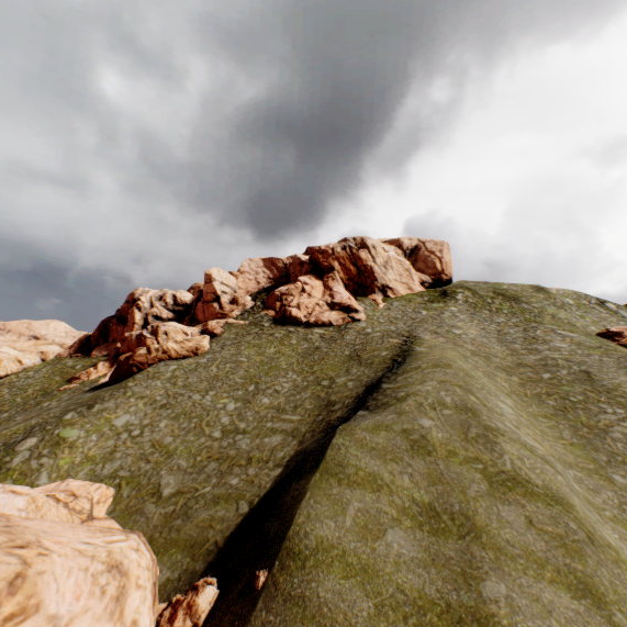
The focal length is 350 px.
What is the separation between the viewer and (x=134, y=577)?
35.4 feet

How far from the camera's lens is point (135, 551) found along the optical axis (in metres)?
11.6

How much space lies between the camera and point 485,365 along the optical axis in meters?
32.0

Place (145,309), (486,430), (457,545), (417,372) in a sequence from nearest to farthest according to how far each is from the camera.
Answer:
(457,545) → (486,430) → (417,372) → (145,309)

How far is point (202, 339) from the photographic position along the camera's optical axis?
43.3 meters

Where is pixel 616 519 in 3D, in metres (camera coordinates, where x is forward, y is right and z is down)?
(14.98, 12.79, 8.75)

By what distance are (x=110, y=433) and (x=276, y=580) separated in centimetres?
2269

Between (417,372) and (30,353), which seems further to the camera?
(30,353)

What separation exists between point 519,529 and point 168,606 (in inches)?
488

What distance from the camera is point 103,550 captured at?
34.5 ft

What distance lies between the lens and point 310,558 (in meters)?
10.7

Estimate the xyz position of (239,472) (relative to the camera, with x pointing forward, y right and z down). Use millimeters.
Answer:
(21606, -4568, 9884)

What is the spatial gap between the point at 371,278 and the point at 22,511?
48.0 m

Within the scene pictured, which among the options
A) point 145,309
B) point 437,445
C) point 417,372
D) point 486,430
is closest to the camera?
point 437,445

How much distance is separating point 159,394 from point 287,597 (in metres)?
26.5

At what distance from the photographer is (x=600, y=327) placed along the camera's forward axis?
47.1 meters

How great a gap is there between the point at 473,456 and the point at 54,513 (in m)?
19.7

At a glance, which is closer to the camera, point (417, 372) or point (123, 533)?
point (123, 533)

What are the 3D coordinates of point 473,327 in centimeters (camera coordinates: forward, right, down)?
(4335, 1961, 182)

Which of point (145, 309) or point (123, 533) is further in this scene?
point (145, 309)

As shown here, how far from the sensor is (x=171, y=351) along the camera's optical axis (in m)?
39.5

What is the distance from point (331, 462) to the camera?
47.8 feet

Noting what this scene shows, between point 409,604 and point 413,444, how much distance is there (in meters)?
6.75
